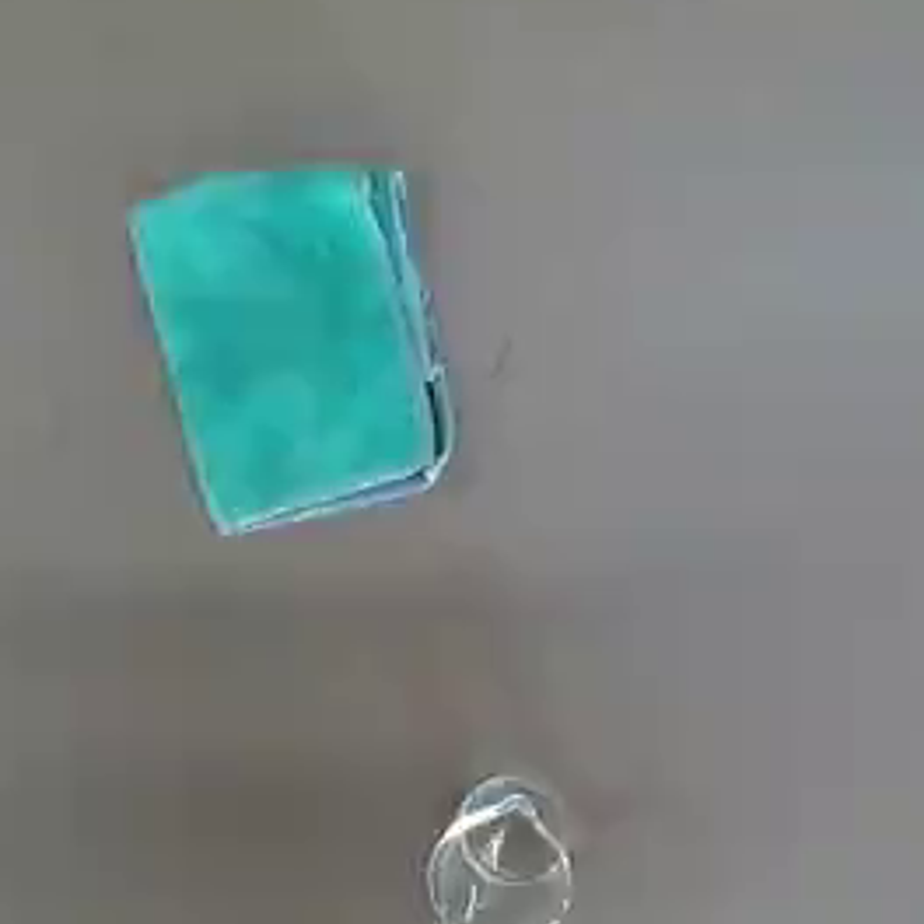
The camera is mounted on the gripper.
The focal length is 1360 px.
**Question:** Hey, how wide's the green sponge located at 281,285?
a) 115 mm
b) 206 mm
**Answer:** a)

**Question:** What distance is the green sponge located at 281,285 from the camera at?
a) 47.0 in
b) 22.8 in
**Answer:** b)

